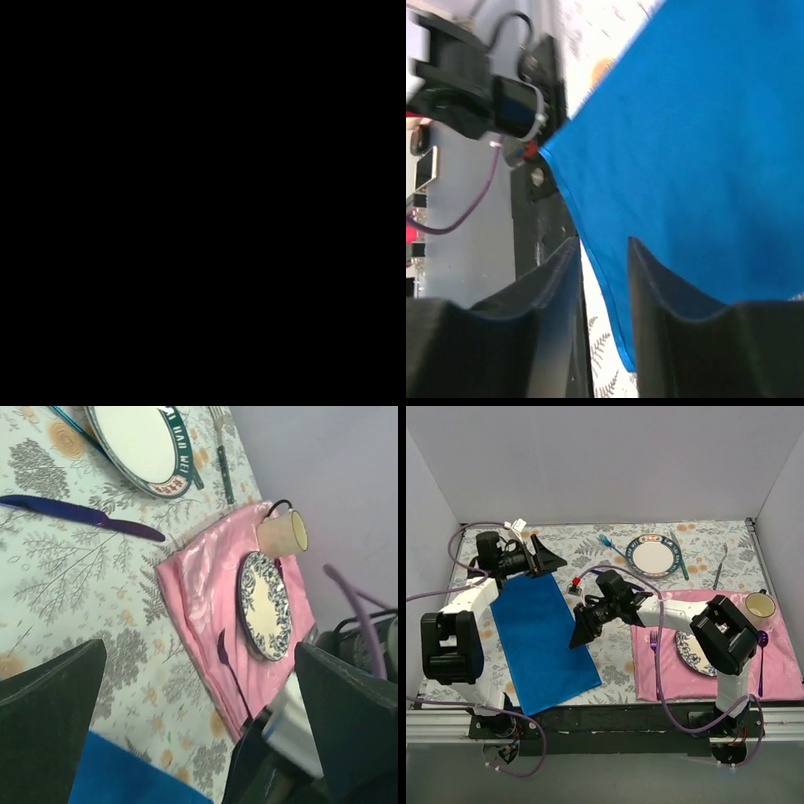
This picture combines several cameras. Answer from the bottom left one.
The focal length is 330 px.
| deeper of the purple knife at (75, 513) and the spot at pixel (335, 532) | The spot at pixel (335, 532) |
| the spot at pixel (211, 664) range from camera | 47.3 cm |
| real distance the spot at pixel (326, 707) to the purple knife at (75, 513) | 31.6 cm |
